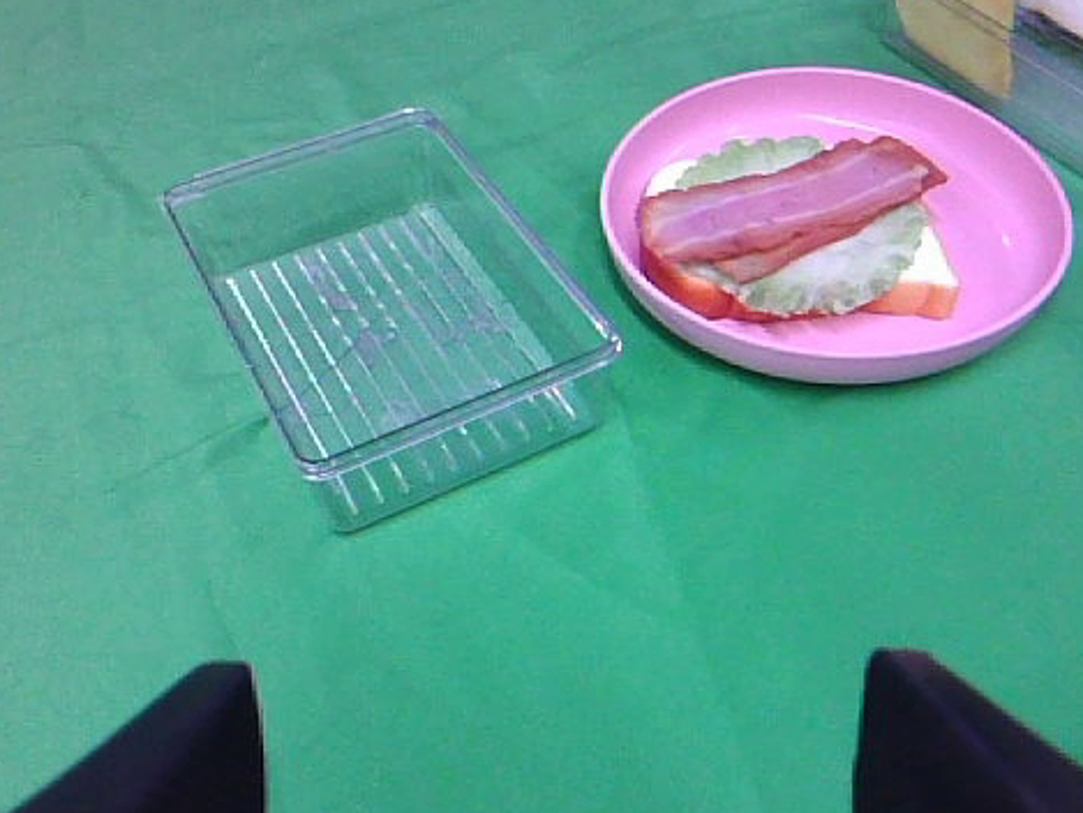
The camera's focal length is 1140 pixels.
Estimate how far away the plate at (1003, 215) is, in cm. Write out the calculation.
Actual size ≈ 20.7 cm
Opposite edges: (603, 225), (1072, 225)
Size in pixels = 1072 - 603 = 469 px
Distance = focal length · actual size / size in pixels = 1140 · 20.7 / 469 = 50.3 cm
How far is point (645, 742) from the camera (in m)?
0.384
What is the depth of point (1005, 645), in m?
0.405
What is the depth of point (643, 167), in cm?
56.0
